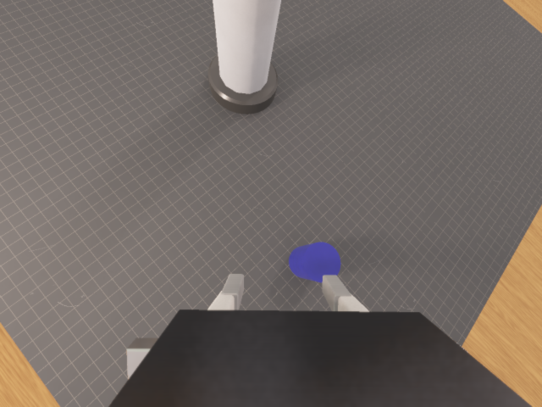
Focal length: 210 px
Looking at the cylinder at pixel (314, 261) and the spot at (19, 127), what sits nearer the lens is the cylinder at pixel (314, 261).
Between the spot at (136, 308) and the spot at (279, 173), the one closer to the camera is the spot at (136, 308).
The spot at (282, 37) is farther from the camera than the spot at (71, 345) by 136 mm.
